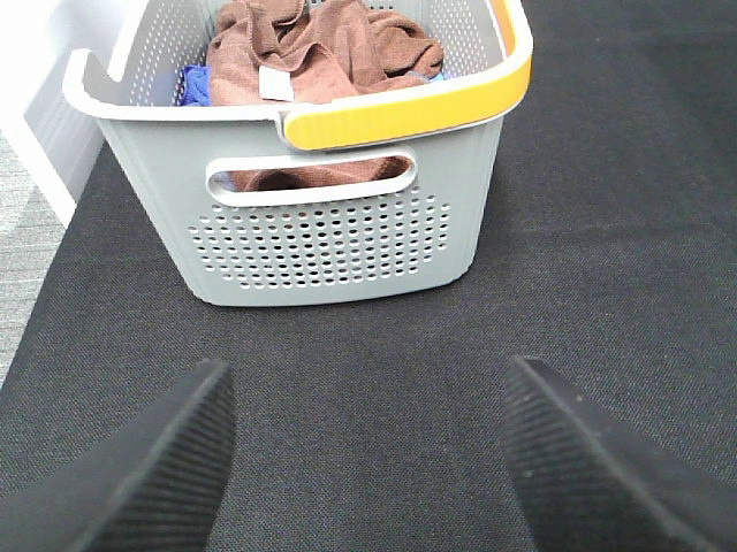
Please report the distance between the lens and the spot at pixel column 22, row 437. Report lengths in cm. Approximately 38.4 centimetres.
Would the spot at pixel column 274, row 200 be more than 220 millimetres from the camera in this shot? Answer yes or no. Yes.
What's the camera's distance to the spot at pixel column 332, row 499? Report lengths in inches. Approximately 13.7 inches.
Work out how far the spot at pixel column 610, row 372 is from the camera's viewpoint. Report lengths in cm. Approximately 39.5 centimetres.
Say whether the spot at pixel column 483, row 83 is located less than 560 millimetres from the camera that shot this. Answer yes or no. Yes.
